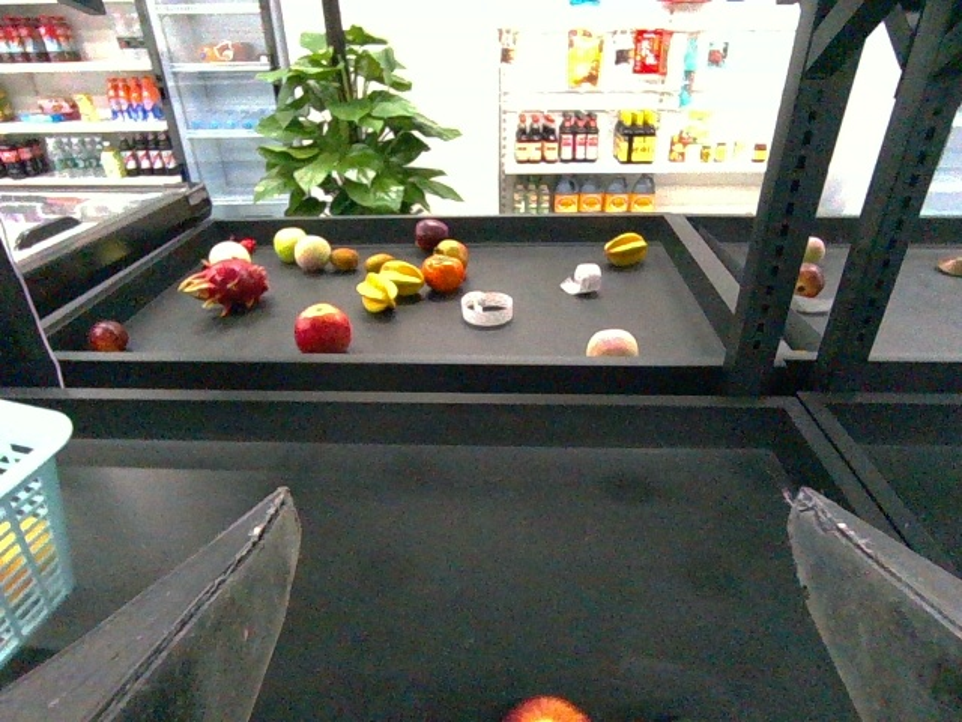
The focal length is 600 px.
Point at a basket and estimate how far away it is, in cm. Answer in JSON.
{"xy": [23, 513], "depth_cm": 47.6}
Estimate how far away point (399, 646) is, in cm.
56.9
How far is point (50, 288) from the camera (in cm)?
112.8
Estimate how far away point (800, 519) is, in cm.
9.7
